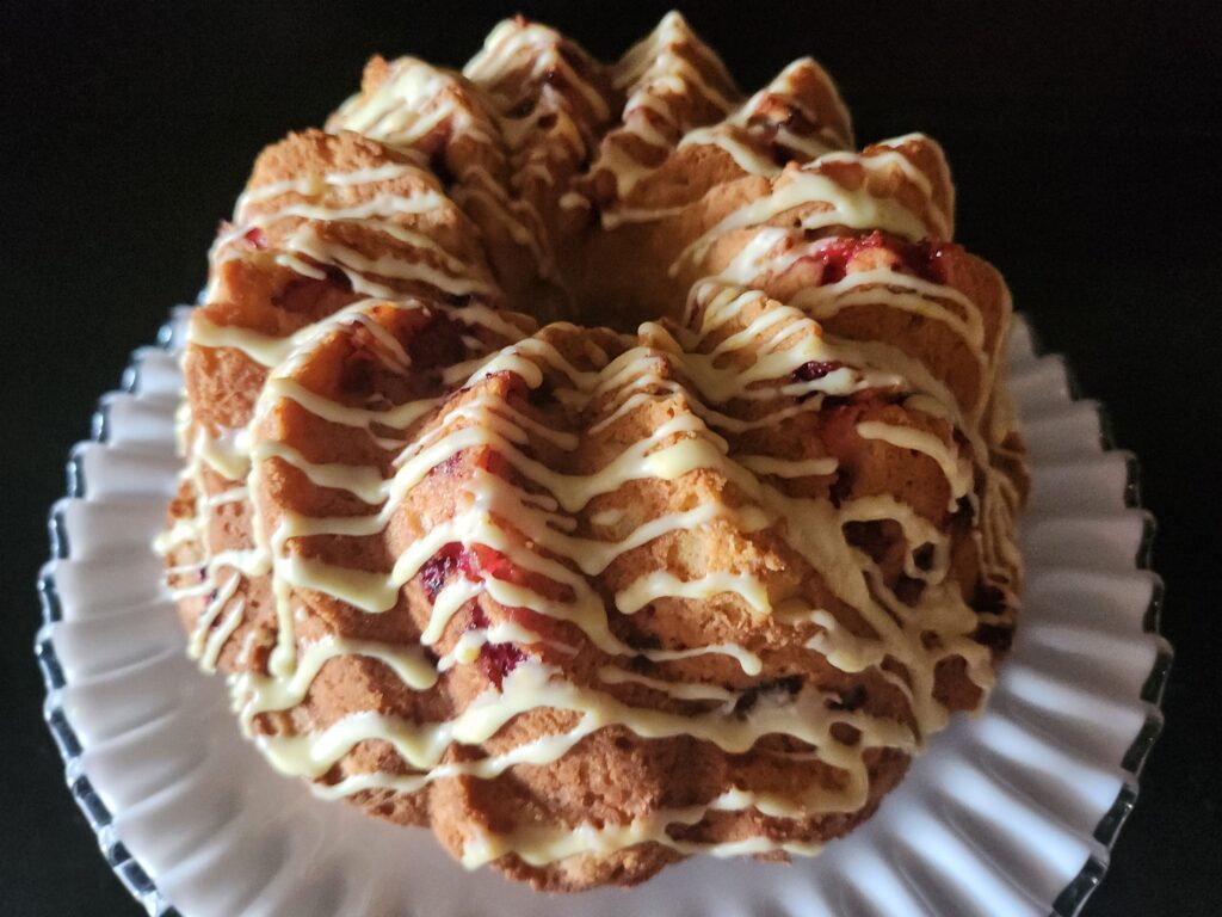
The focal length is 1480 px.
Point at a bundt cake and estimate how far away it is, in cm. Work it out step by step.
Location: (598, 460)
Opposite edges: (201, 301), (1013, 619)
Size in pixels = √((1013 - 201)² + (619 - 301)²) = 872 px
Actual size ≈ 24.0 cm
Depth = focal length · actual size / size in pixels = 1480 · 24.0 / 872 = 40.7 cm
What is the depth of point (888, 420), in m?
0.393
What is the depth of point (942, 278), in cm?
41.2
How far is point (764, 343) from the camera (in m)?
0.404
